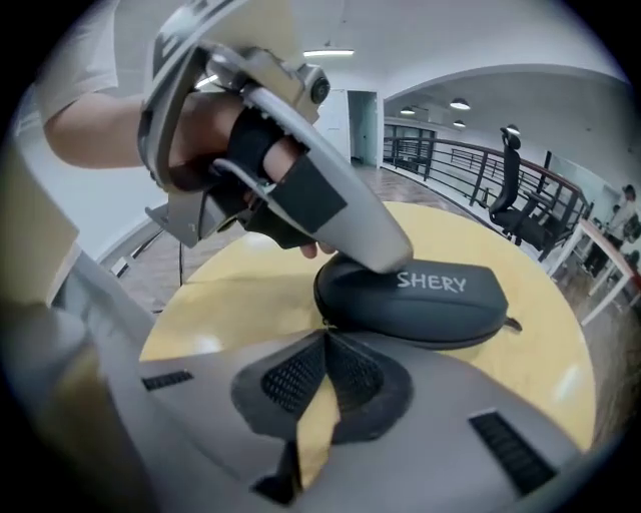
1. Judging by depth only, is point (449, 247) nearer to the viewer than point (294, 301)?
No.
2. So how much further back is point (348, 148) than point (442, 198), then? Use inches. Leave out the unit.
69.2
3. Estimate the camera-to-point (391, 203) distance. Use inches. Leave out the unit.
12.2
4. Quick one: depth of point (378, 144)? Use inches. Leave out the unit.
148.2
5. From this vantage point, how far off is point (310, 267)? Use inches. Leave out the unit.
7.6
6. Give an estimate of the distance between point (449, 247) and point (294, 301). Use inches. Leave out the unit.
8.9
